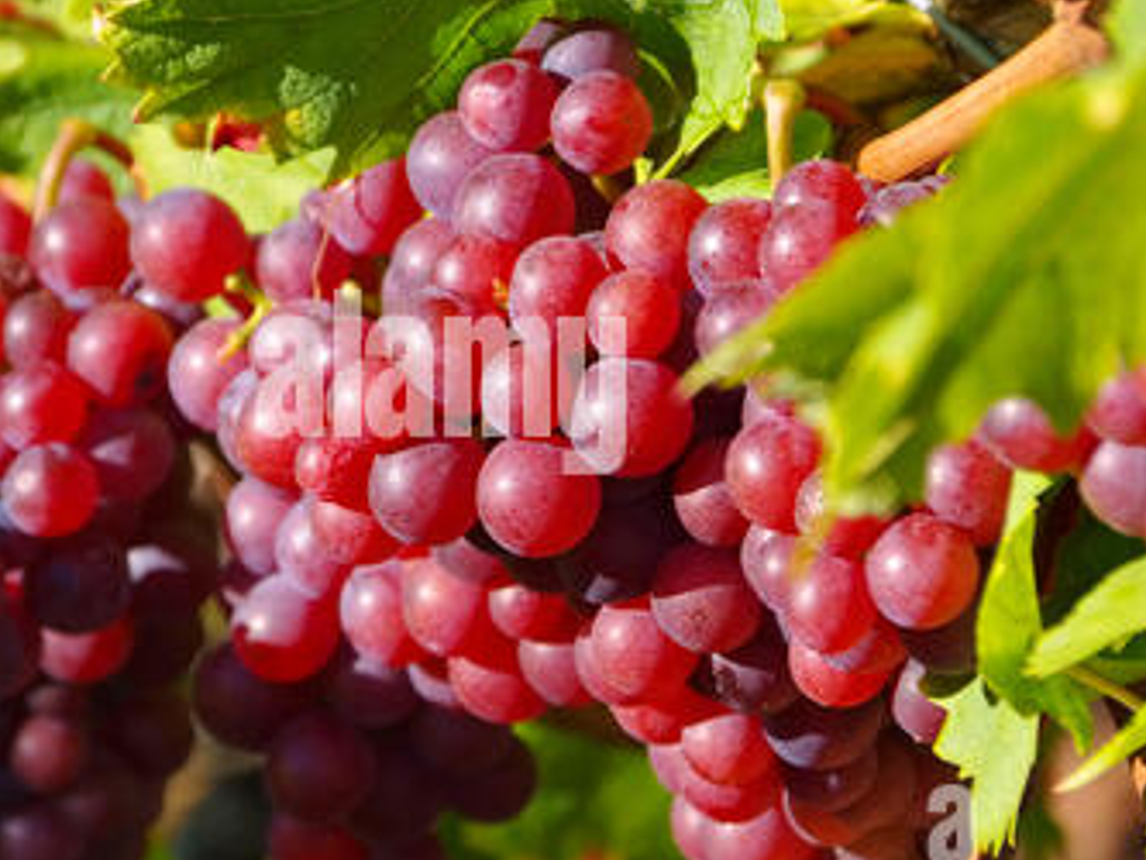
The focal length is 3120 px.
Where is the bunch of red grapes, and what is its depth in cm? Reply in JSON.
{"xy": [1, 534], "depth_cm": 53.1}
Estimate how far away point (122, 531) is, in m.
0.54
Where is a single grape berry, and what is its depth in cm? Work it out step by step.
Pixel: (538, 497)
Edges: (483, 469), (593, 524)
Span in pixels = √((593 - 483)² + (524 - 469)²) = 123 px
True span ≈ 1.8 cm
Depth = focal length × true span / span in pixels = 3120 × 1.8 / 123 = 45.7 cm
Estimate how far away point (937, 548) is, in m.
0.43
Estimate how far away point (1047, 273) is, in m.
0.35
